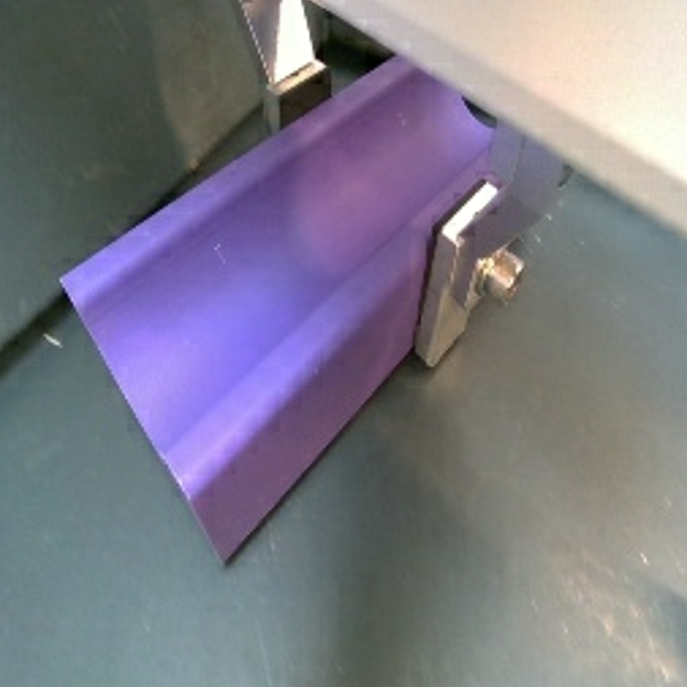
I'd like to know which is nearer the camera: point [395, 669] or point [218, 131].

Going with point [395, 669].

Camera-wise, point [566, 465] or point [93, 82], which is closer?

Point [566, 465] is closer.

quick q: point [506, 88] farther from cam than point [566, 297]? Yes or no?

no

What is the depth value of point [397, 104]? Answer in millimetres.

169 millimetres, roughly.

